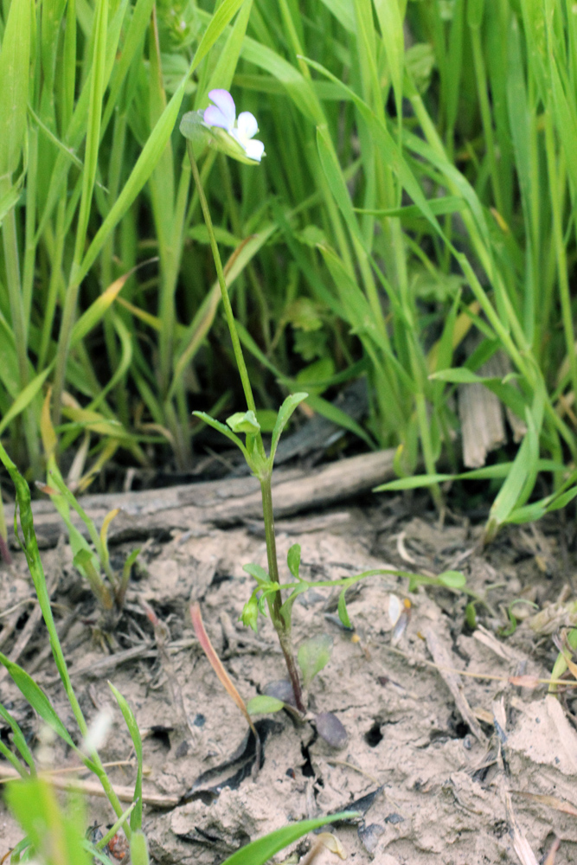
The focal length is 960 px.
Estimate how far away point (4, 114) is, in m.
0.154
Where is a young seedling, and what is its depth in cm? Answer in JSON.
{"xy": [249, 427], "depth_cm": 13.2}
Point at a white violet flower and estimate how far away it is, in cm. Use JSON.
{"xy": [234, 124], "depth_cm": 13.6}
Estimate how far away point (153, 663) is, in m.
0.173
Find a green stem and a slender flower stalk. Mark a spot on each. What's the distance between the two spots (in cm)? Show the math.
Green stem: pixel (222, 284), depth ≈ 13.3 cm
Slender flower stalk: pixel (247, 419), depth ≈ 13.0 cm
Gap across the image ≈ 1.9 cm
Depth gap = 13.3 - 13.0 = 0.3 cm
Distance = √(gap across the image² + depth gap²) = √(1.9² + 0.3²) = 1.9 cm
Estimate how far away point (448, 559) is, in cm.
19.4
